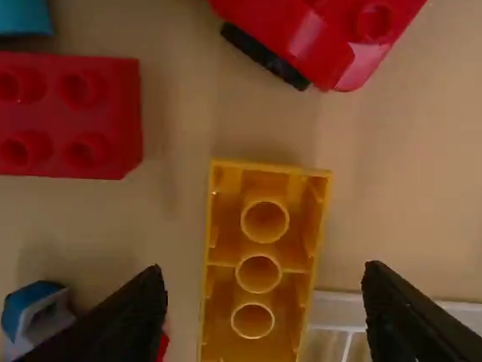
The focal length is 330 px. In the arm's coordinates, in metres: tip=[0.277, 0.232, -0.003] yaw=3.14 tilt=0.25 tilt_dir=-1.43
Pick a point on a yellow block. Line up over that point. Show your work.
Yellow block: pixel (258, 272)
Going straight down, the gripper lands at: (265, 279)
Error right in the picture ≈ -0.002 m
Error up in the picture ≈ 0.000 m
Picture right, in the arm's axes = (cos(yaw), sin(yaw)) = (cos(3.14), sin(3.14)) = (-1.000, 0.002)
Picture up, in the arm's axes = (-sin(yaw), cos(yaw)) = (-0.002, -1.000)
Move = error right * picture right + error up * picture up = -0.002 * (-1.000, 0.002) + 0.000 * (-0.002, -1.000) = (0.002, 0.000) m
Goal = tip + move = (0.277, 0.232) + (0.002, 0.000) = (0.279, 0.232) m
Length of the move = sqrt(0.002^2 + 0.000^2) = 0.002 m
Lined up before moving (within 0.02 m)? 0.002 < 0.02, so yes
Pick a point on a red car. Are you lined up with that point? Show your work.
Red car: pixel (324, 17)
Going straight down, the gripper lands at: (265, 279)
Error right in the picture ≈ 0.015 m
Error up in the picture ≈ 0.070 m
Picture right, in the arm's axes = (cos(yaw), sin(yaw)) = (cos(3.14), sin(3.14)) = (-1.000, 0.002)
Picture up, in the arm's axes = (-sin(yaw), cos(yaw)) = (-0.002, -1.000)
Move = error right * picture right + error up * picture up = 0.015 * (-1.000, 0.002) + 0.070 * (-0.002, -1.000) = (-0.015, -0.070) m
Goal = tip + move = (0.277, 0.232) + (-0.015, -0.070) = (0.262, 0.162) m
Length of the move = sqrt((-0.015)^2 + (-0.070)^2) = 0.072 m
Lined up (within 0.02 m)? 0.072 >= 0.02, so no
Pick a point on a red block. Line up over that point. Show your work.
Red block: pixel (65, 116)
Going straight down, the gripper lands at: (265, 279)
Error right in the picture ≈ -0.053 m
Error up in the picture ≈ 0.047 m
Picture right, in the arm's axes = (cos(yaw), sin(yaw)) = (cos(3.14), sin(3.14)) = (-1.000, 0.002)
Picture up, in the arm's axes = (-sin(yaw), cos(yaw)) = (-0.002, -1.000)
Move = error right * picture right + error up * picture up = -0.053 * (-1.000, 0.002) + 0.047 * (-0.002, -1.000) = (0.053, -0.047) m
Goal = tip + move = (0.277, 0.232) + (0.053, -0.047) = (0.330, 0.185) m
Length of the move = sqrt(0.053^2 + (-0.047)^2) = 0.071 m
Lined up before moving (within 0.02 m)? 0.071 >= 0.02, so no
